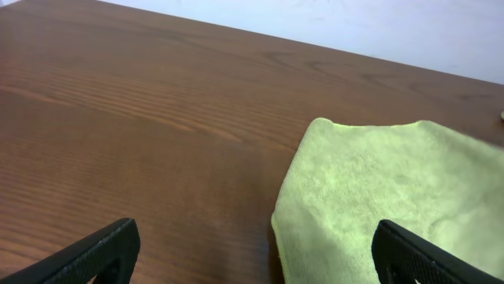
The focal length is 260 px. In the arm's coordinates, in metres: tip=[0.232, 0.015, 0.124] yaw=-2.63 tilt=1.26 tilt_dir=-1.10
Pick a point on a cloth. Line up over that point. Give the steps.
Cloth: pixel (413, 174)
Going straight down, the gripper lands: below the picture
Offset right in the picture ≈ 0.228 m
Offset up in the picture ≈ 0.162 m
Picture right, in the arm's axes = (cos(yaw), sin(yaw)) = (cos(-2.63), sin(-2.63)) = (-0.872, -0.490)
Picture up, in the arm's axes = (-sin(yaw), cos(yaw)) = (0.490, -0.872)
Move = offset right × picture right + offset up × picture up = 0.228 × (-0.872, -0.490) + 0.162 × (0.490, -0.872) = (-0.119, -0.253) m
Goal = tip + move = (0.232, 0.015) + (-0.119, -0.253) = (0.113, -0.238) m
Length of the move = √((-0.119)² + (-0.253)²) = 0.280 m
Lined up to begin with (within 0.02 m)? 0.280 ≥ 0.02, so no
